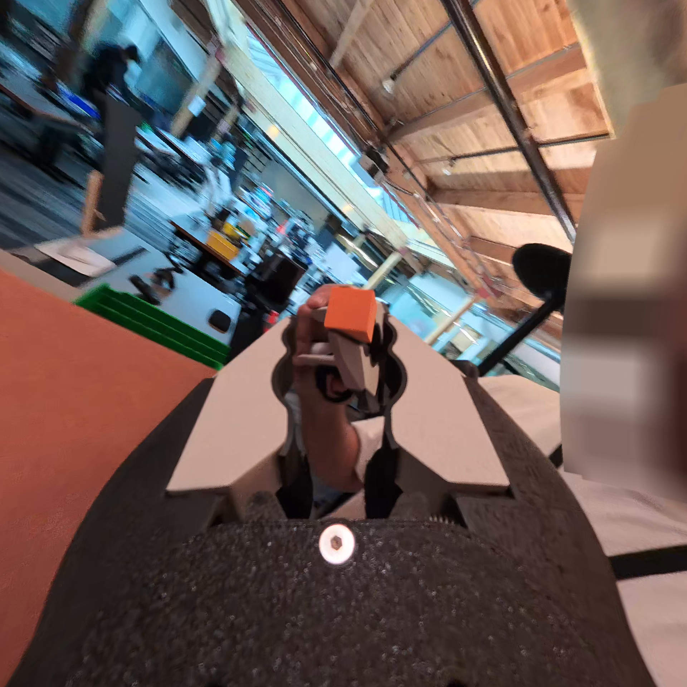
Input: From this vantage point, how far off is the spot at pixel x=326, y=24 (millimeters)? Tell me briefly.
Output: From where the picture was taken, the spot at pixel x=326, y=24 is about 3674mm away.
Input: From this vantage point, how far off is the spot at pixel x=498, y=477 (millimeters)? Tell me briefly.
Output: From where the picture was taken, the spot at pixel x=498, y=477 is about 64mm away.
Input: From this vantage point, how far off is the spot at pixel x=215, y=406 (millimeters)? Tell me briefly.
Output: From where the picture was taken, the spot at pixel x=215, y=406 is about 81mm away.
